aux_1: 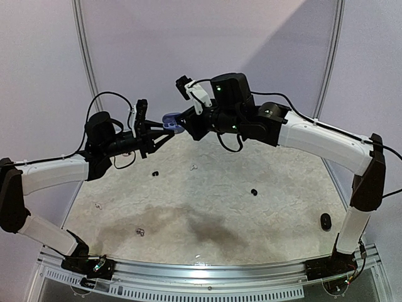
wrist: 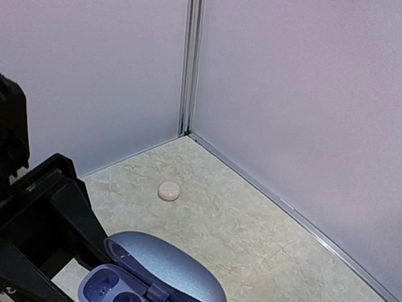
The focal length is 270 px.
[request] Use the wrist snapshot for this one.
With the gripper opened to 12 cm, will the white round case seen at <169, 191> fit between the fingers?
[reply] yes
